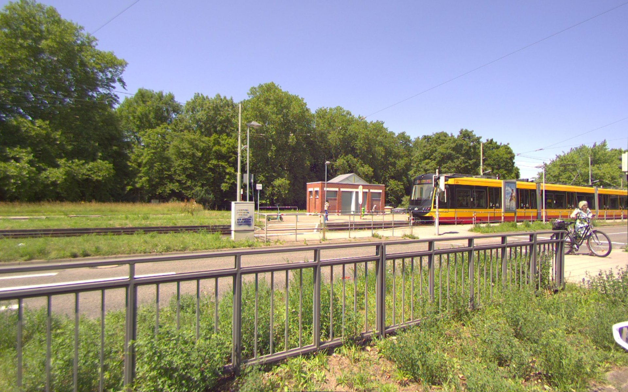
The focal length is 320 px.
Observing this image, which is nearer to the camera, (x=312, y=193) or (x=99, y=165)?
(x=312, y=193)

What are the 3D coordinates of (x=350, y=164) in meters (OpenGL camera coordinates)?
(7.39, 6.92, -68.93)

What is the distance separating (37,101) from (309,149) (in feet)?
137

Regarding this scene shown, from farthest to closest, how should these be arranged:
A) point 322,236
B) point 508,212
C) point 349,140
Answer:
point 349,140 > point 508,212 > point 322,236

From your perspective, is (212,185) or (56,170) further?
(212,185)

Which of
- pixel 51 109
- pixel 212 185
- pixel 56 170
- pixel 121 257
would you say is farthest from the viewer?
pixel 212 185

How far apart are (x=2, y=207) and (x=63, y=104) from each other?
17597mm

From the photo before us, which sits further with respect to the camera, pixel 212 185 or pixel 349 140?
pixel 349 140

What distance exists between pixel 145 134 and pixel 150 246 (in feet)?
182

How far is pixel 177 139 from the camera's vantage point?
5117 cm

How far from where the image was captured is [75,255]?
851 cm

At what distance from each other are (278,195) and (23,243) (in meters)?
47.0

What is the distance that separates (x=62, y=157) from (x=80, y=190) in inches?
229

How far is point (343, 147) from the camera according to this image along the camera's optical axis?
7044 centimetres

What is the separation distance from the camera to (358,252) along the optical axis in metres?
9.89

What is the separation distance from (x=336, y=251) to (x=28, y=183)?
35620 millimetres

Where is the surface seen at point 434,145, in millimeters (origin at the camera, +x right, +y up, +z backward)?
(23799, 10278, -64764)

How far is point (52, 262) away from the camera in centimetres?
821

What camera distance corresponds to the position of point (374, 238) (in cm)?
1357

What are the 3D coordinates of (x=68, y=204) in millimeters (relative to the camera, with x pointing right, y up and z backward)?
(-23104, -508, -30025)

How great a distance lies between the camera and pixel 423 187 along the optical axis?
922 inches

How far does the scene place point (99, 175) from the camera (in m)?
36.2

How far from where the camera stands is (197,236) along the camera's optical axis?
11125 mm
